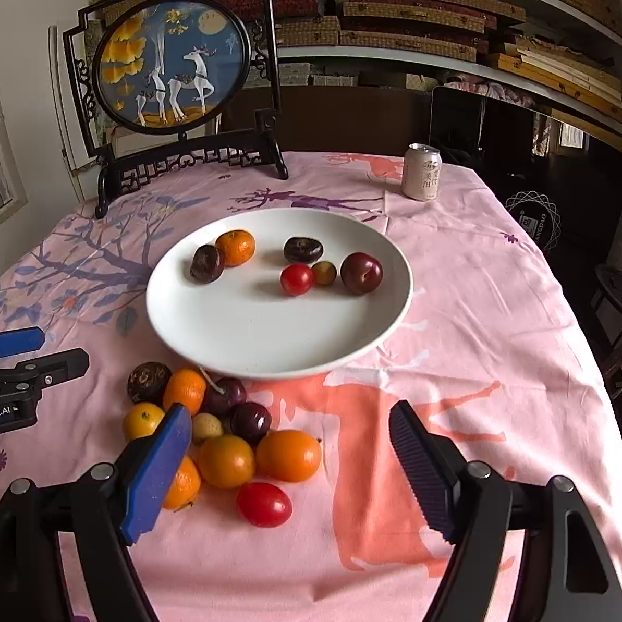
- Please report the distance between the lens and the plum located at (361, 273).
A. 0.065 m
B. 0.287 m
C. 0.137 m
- B
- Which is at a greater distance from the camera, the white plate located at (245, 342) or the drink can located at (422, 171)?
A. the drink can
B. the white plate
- A
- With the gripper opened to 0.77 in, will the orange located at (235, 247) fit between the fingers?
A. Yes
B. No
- B
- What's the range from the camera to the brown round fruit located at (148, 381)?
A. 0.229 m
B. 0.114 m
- A
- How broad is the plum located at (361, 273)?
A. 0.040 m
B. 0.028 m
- A
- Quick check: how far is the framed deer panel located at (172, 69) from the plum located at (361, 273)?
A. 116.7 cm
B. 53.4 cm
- B
